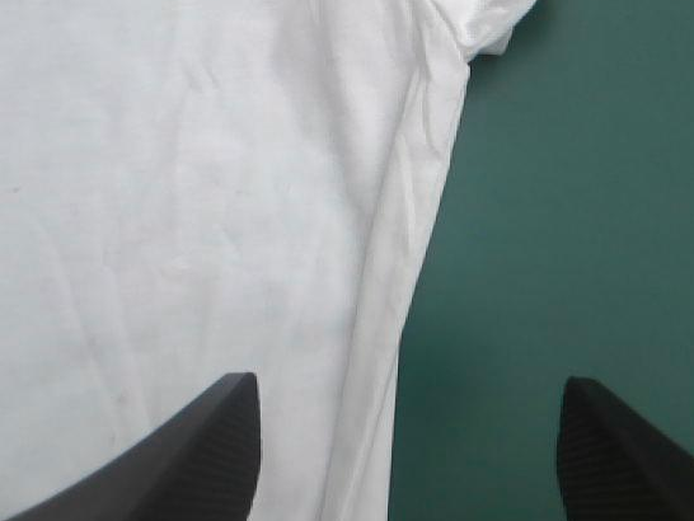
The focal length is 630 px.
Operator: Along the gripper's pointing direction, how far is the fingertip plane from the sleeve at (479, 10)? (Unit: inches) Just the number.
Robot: 7.7
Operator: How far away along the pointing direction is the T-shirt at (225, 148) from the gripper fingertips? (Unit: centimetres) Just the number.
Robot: 16.2
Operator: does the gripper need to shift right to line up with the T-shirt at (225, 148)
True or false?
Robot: false
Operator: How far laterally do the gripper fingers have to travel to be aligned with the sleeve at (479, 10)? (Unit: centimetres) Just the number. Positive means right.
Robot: +3.1
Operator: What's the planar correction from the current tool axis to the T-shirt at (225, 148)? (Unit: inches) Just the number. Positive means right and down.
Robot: [-3.0, -0.8]
